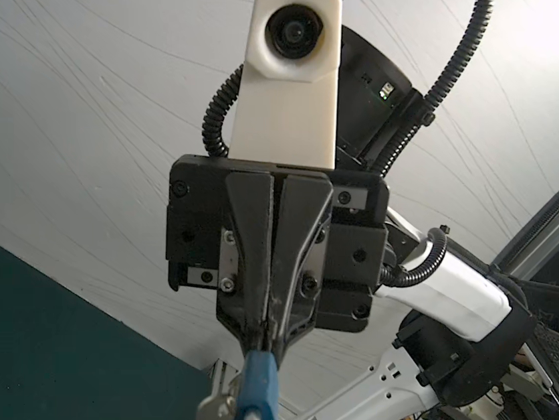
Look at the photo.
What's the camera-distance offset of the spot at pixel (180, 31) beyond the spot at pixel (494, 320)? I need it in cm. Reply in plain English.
The spot at pixel (180, 31) is farther by 18.8 cm.
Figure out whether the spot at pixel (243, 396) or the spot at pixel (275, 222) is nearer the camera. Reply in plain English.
The spot at pixel (243, 396) is closest.
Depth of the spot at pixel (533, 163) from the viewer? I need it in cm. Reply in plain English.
Around 72.7 cm.
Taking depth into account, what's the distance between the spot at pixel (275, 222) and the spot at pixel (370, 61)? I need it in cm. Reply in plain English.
About 13.1 cm, straight-line.
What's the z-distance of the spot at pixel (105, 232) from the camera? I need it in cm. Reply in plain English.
It's about 76.8 cm away.
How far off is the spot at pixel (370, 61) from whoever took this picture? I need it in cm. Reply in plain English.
26.3 cm from the camera.
